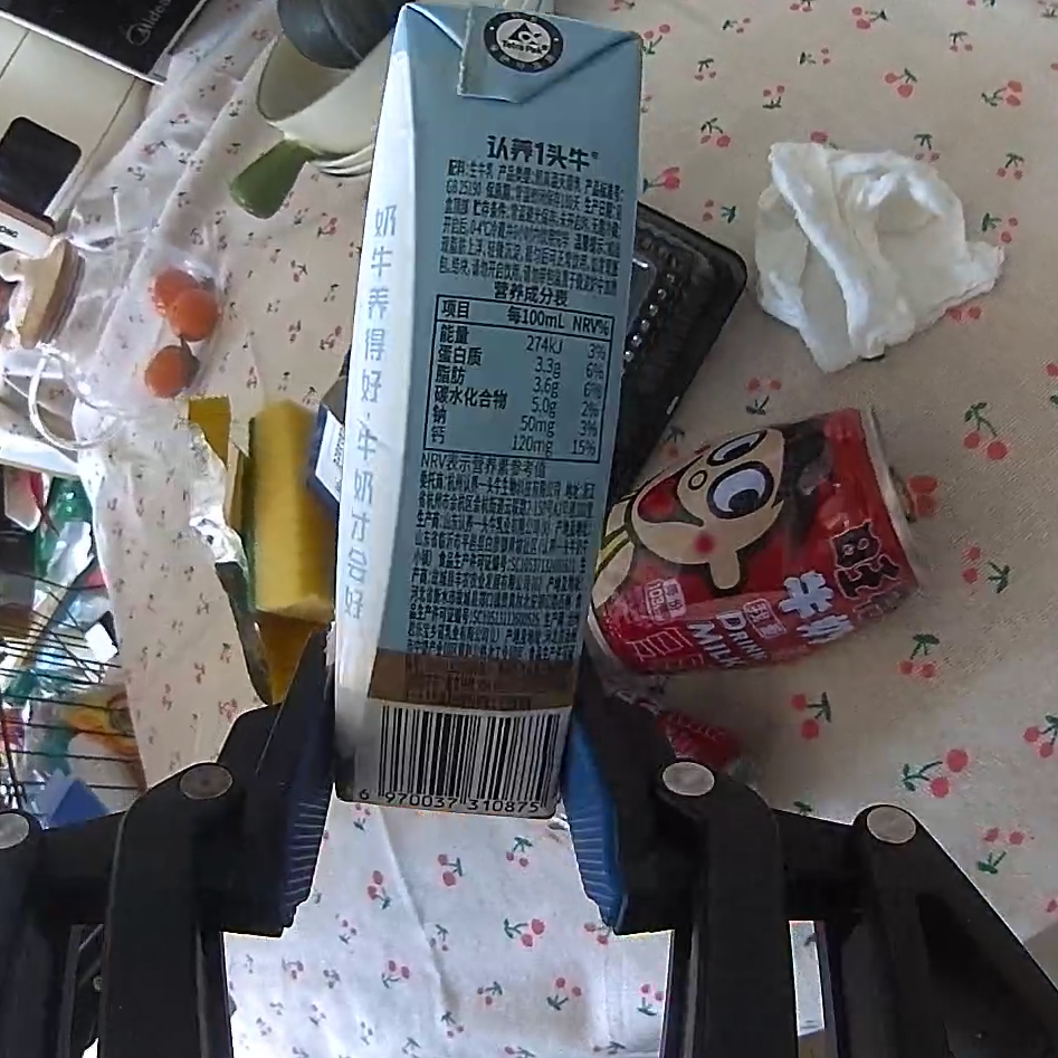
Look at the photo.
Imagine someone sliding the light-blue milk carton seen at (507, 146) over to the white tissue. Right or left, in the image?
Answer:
right
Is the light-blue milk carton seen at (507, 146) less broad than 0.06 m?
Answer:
yep
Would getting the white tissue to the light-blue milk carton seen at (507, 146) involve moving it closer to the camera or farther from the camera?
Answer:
closer
